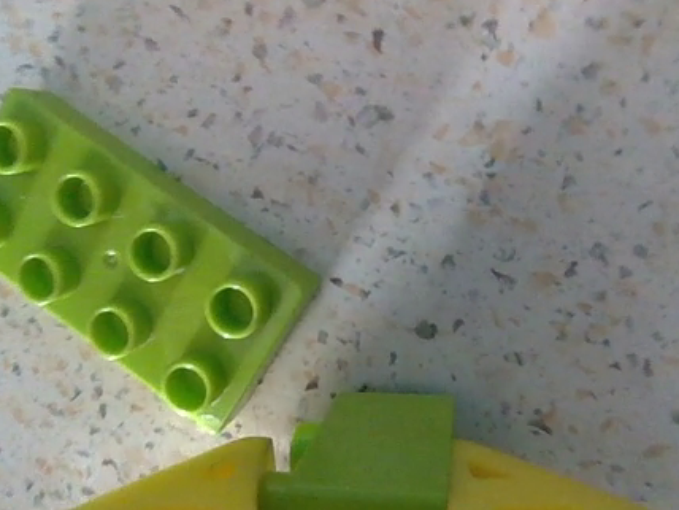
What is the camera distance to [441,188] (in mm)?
101

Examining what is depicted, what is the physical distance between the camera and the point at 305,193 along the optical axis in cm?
10.7

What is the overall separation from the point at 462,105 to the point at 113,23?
0.064m

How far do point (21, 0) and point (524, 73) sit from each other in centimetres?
9.2

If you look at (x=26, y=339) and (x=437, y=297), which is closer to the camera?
(x=437, y=297)

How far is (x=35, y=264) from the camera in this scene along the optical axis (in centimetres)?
10.7

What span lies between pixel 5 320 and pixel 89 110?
4.7 cm

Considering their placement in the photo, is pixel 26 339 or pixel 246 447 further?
pixel 26 339

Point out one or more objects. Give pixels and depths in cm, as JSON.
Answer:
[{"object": "flat green plate", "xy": [129, 255], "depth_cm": 10.0}, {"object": "small green brick", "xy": [375, 445], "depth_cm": 8.5}, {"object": "table", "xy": [597, 94], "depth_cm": 9.3}]

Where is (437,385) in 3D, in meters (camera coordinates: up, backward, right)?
(-0.022, -0.106, 0.017)

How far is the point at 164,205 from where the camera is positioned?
103 millimetres

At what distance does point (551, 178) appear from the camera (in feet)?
0.316

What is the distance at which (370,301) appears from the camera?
10.7 cm

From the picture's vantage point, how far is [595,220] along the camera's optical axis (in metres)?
0.096

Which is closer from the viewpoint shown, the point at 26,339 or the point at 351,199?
the point at 351,199

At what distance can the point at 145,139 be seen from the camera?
0.112m

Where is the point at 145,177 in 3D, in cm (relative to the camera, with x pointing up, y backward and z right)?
(1.3, -10.4, -3.2)

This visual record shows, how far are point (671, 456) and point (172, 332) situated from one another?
0.276ft
